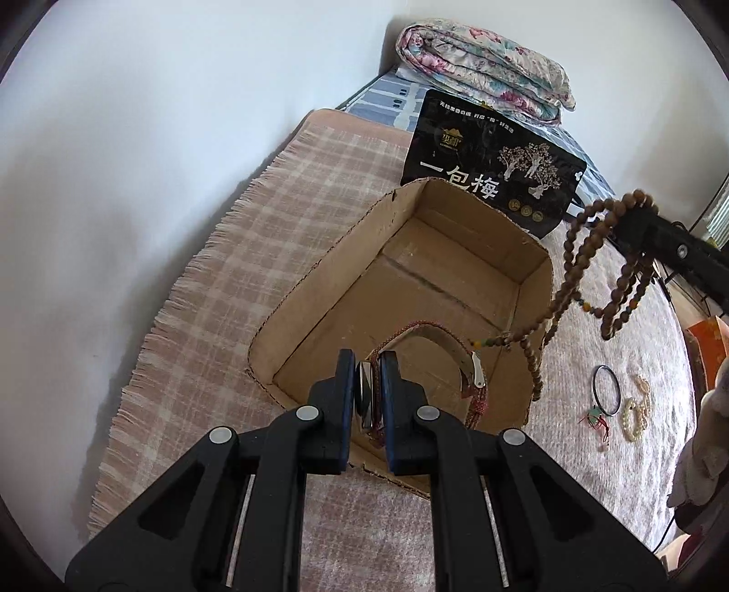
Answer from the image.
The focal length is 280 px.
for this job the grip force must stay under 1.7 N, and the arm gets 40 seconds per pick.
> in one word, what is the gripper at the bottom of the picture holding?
band
> Work out how far the surface at (466, 85) is from the camera's viewpoint. In centimetres, please.
81.1 cm
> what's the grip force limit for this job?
the grip force has to stay under 1.7 N.
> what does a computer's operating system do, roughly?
manages hardware and runs programs
> i need the depth for the surface at (276, 267)
In centimetres, please.
25.9 cm
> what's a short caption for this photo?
robot grippers over an open cardboard box
> Which one is deeper in the image, the point at pixel (365, 401) or the pinkish bedspread at pixel (592, 364)?
the pinkish bedspread
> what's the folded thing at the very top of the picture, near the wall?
it's a folded quilt with a floral pattern.
> depth from camera for the surface at (265, 485)
In centimetres, please.
4.9 cm
